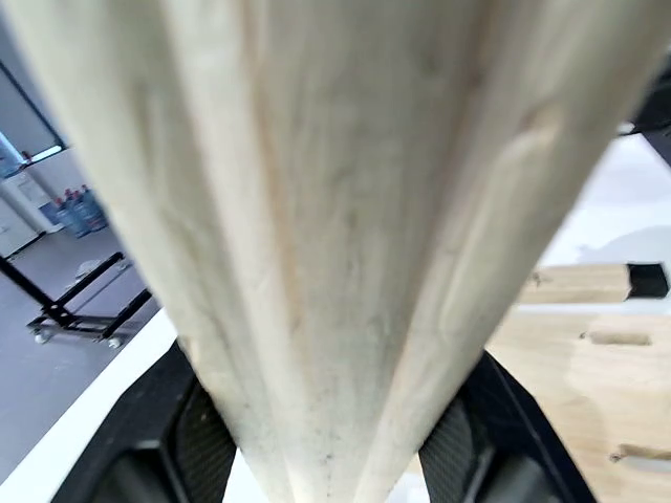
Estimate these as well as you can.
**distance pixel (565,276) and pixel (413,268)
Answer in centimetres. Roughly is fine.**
33 centimetres

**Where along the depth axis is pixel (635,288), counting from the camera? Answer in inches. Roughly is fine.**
11 inches

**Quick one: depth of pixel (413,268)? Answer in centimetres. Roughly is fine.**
4 centimetres

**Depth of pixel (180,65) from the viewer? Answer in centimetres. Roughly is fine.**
3 centimetres

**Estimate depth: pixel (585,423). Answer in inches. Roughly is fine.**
9 inches

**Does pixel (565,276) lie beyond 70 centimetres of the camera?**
no

